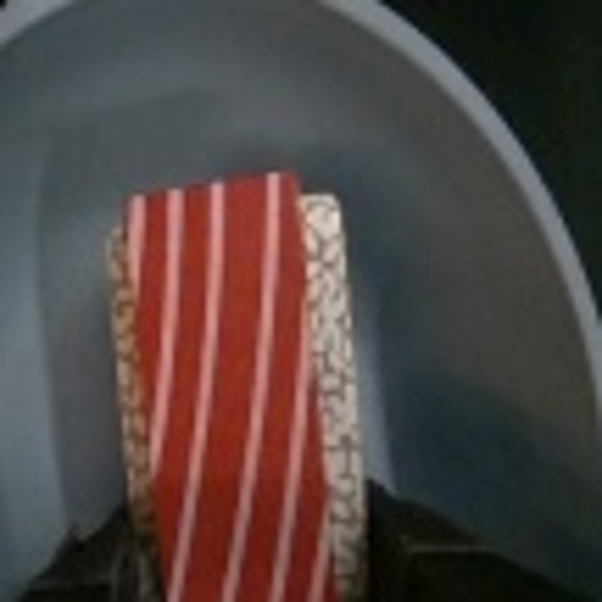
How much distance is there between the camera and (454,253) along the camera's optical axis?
152mm

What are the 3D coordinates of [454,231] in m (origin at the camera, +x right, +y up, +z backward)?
(0.025, 0.008, -0.150)

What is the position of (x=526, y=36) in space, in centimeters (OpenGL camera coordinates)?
(4.5, 4.0, -18.9)

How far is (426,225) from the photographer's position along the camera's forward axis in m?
0.15

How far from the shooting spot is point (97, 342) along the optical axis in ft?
0.54

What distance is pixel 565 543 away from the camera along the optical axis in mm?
140

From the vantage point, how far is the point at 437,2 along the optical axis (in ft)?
0.61

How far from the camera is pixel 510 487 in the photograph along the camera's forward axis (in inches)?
5.94

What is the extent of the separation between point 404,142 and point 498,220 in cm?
1.8

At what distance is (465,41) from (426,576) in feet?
0.33

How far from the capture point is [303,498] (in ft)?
0.41

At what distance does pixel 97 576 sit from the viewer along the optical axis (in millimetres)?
111

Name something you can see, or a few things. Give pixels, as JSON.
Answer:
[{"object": "salmon sushi", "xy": [236, 426]}]
